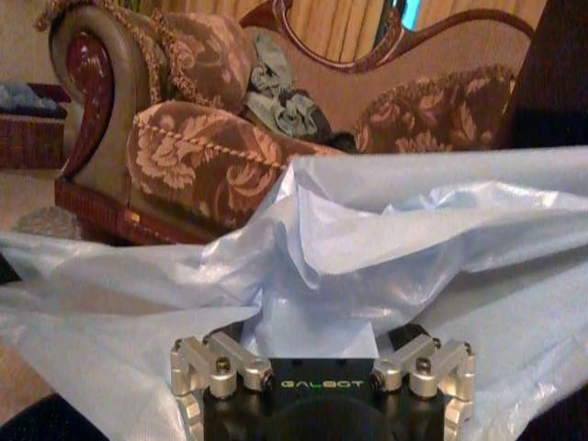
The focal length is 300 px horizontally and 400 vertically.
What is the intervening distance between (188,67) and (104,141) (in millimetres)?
320

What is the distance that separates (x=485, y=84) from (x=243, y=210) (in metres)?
1.156

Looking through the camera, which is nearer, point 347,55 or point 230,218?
point 230,218

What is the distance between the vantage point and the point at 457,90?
51.40 inches

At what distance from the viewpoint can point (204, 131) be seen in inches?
33.30

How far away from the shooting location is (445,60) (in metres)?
1.523

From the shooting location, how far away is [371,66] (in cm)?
159.4

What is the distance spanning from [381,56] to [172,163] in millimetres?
1230

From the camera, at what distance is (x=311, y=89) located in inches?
62.43

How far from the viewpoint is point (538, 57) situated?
38.9cm

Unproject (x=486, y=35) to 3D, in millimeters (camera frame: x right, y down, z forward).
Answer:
(961, -731, 1506)

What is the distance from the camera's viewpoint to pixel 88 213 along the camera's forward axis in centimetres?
100.2

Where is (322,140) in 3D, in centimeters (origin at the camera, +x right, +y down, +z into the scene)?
(11.8, -30.2, 139.0)

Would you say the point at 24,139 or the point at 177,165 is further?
the point at 24,139

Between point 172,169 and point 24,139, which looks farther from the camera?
point 24,139

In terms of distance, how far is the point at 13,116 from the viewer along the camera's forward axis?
1.199 meters

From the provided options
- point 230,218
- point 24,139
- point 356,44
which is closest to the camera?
point 230,218

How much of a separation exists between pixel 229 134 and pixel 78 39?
0.503 meters

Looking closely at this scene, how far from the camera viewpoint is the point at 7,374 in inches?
25.78

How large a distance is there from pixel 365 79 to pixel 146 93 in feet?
3.586

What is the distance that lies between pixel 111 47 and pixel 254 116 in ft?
1.734

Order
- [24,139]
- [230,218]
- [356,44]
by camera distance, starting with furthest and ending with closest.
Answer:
[356,44] > [24,139] > [230,218]

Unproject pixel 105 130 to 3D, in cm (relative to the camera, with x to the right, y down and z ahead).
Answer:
(-60.5, -22.8, 92.8)
